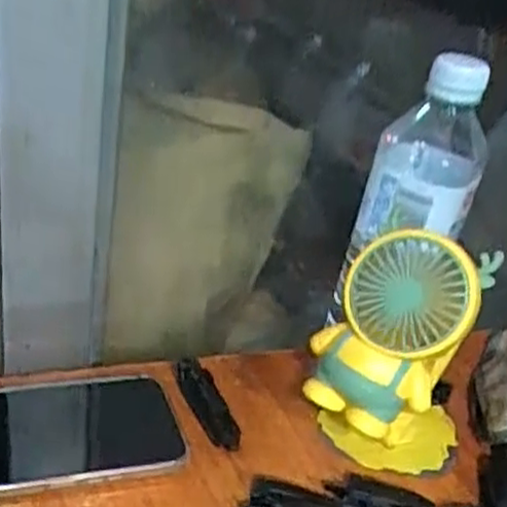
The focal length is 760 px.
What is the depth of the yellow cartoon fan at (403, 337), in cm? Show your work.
Edges: (427, 230), (367, 468)
Real size ≈ 14.0 cm
Size in the image = √((427 − 367)² + (468 − 230)²) = 245 px
Depth = focal length × real size / size in the image = 760 × 14.0 / 245 = 43.4 cm
